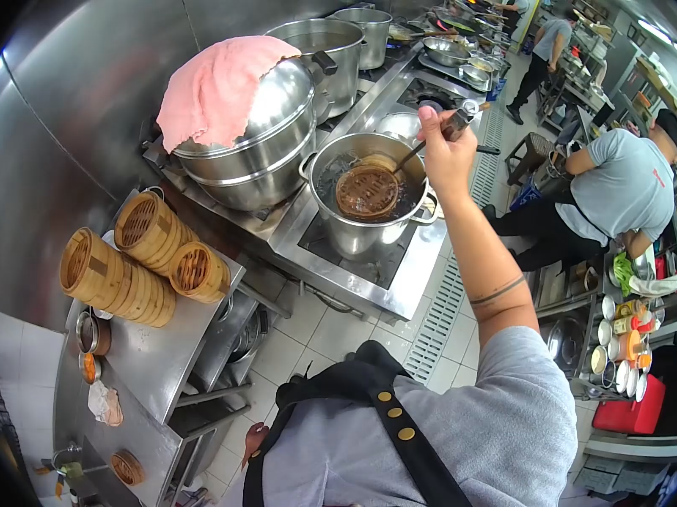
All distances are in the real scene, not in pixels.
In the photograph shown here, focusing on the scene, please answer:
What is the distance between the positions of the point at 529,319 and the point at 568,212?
895 millimetres

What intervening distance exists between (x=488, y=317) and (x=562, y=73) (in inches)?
132.70

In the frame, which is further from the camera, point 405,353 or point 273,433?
point 405,353

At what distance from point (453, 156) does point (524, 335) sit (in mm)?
254

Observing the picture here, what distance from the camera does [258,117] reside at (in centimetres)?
51.2

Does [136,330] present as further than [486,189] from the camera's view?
No

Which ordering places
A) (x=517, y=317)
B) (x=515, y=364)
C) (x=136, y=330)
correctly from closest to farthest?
(x=515, y=364), (x=517, y=317), (x=136, y=330)

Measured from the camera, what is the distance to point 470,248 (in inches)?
13.81

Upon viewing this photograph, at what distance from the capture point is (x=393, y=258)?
770 mm

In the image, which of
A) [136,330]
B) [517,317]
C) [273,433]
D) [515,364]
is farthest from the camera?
[136,330]

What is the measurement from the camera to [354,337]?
4.817ft

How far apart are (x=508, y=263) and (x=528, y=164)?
77.61 inches

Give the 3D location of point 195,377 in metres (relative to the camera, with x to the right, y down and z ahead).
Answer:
(-0.670, 0.573, 0.982)

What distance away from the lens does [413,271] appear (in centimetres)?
77.7

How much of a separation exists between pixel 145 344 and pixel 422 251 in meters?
0.961

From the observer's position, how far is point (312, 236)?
80.2 cm

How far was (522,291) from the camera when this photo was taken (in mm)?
324

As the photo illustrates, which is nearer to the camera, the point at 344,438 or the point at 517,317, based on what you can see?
the point at 344,438

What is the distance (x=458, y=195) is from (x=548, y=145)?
2080mm

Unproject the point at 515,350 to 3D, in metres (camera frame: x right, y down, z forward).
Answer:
(0.206, 0.116, 0.240)

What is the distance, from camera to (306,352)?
1462 millimetres

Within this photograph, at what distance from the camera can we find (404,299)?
0.743 meters

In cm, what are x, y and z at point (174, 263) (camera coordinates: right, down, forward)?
(-45.7, 2.9, 62.1)
